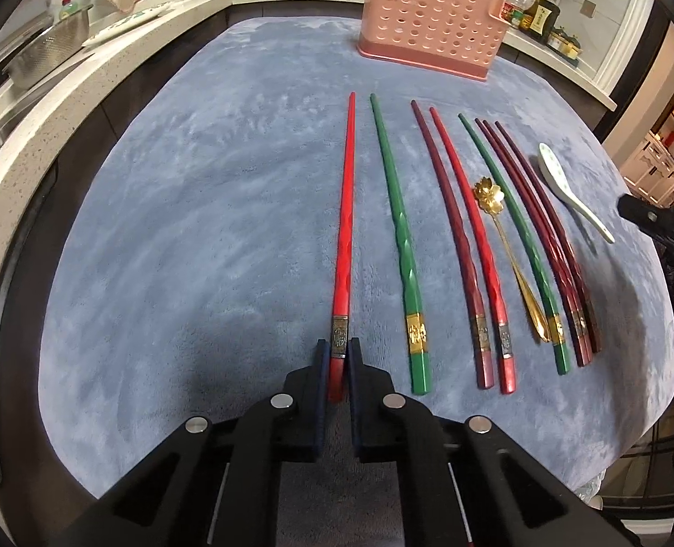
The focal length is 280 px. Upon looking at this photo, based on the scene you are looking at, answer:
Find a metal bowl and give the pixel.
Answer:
(46, 56)

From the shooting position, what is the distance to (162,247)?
5.54 inches

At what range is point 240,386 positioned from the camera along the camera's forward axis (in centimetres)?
11.6

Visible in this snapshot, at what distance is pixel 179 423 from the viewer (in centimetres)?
10.5

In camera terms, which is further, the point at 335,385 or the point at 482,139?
the point at 482,139

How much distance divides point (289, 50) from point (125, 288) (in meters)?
0.322

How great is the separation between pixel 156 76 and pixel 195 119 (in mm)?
240

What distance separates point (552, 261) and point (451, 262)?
0.090m

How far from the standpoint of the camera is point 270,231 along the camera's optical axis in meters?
0.150

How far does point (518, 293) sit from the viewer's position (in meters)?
0.148

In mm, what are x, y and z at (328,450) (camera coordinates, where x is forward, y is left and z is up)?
(107, 4, -80)

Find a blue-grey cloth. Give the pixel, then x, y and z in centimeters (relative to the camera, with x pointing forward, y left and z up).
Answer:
[201, 207], at (15.4, 8.3, 4.1)

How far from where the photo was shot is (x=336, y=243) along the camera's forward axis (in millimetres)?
150

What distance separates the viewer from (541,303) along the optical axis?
0.146 m

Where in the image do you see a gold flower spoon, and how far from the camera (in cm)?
[488,193], 16.9 cm

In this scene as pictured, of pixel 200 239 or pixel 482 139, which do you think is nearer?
pixel 200 239

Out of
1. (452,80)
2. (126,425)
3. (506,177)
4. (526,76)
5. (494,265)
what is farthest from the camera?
(526,76)

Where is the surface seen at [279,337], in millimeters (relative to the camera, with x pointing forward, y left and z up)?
(127, 27, -30)

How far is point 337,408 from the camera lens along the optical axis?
0.116 meters

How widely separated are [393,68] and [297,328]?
308mm
